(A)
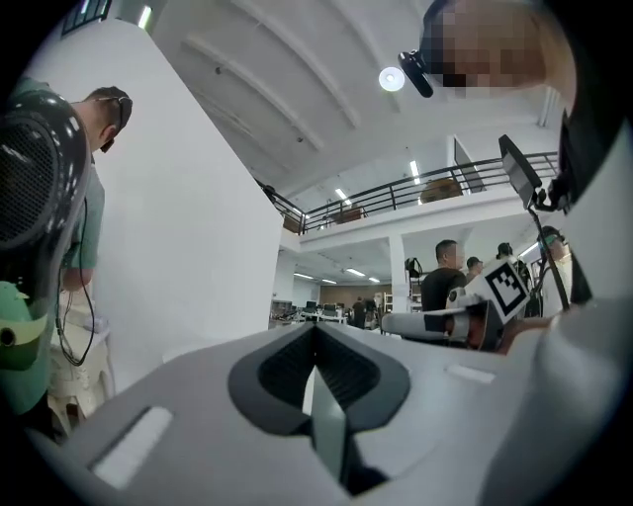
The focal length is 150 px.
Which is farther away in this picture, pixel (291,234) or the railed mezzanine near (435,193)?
Pixel (291,234).
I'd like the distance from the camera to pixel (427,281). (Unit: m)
About 0.99 metres.
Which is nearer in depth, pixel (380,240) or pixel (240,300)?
Pixel (240,300).
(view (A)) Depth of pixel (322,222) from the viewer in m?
About 4.73 metres.
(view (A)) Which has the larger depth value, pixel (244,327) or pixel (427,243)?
Pixel (427,243).
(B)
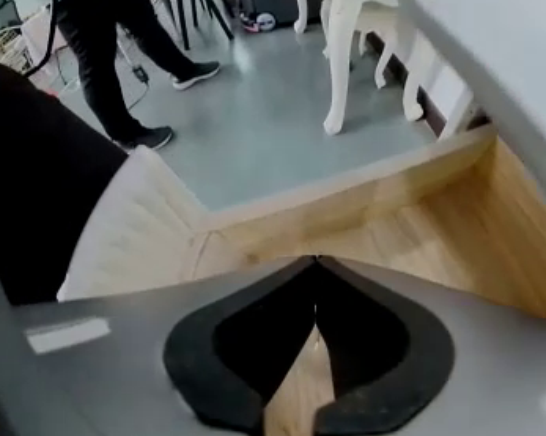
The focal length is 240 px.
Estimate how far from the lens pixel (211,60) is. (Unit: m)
About 1.37 metres.
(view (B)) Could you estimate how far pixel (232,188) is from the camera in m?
About 0.95 metres.
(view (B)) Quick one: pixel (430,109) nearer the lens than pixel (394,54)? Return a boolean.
True
